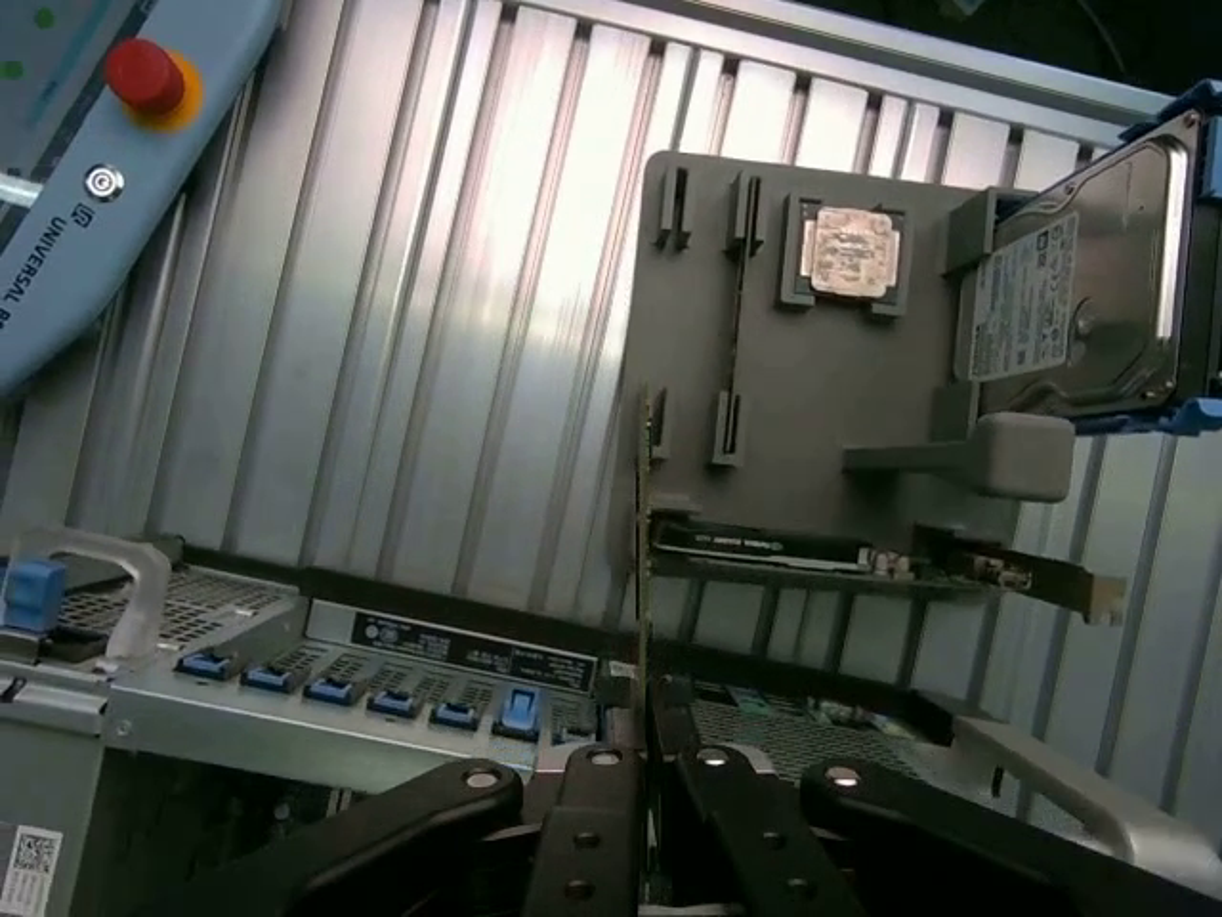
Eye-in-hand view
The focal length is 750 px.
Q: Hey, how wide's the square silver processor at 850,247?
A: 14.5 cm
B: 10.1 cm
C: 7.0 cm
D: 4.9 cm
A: D
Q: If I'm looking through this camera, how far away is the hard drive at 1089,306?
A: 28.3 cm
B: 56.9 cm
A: A
